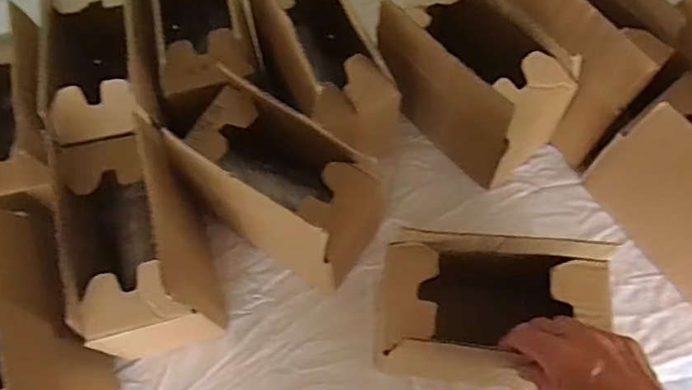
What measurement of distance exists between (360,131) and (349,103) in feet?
0.09

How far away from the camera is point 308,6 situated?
70.6 centimetres

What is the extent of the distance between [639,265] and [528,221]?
117mm

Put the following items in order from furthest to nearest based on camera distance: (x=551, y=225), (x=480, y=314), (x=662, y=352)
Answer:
(x=551, y=225) → (x=662, y=352) → (x=480, y=314)

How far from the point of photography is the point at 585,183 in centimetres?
62.5

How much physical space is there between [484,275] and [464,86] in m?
0.17

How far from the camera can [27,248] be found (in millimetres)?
495

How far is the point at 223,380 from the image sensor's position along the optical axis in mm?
564

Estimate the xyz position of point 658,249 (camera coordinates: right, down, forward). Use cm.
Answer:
(30.9, 5.4, 58.3)

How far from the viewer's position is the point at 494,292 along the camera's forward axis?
0.50 meters

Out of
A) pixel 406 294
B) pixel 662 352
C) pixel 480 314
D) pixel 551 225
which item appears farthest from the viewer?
pixel 551 225

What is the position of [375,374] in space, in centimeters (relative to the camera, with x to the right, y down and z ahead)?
(2.9, 17.4, 56.7)

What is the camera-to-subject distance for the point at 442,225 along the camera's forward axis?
25.01 inches

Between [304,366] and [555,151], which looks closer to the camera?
[304,366]

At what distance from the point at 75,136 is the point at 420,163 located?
35.8cm

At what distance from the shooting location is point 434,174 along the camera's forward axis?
64.8 cm

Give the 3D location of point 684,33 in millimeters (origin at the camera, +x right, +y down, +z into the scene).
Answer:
(311, -148, 542)

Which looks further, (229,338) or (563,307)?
(229,338)

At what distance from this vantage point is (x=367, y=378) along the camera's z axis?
1.856ft

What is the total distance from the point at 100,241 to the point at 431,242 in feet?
1.04

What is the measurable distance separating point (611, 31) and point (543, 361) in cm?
30.9

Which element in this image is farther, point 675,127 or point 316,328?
point 316,328

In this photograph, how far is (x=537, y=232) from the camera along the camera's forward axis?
61.8cm
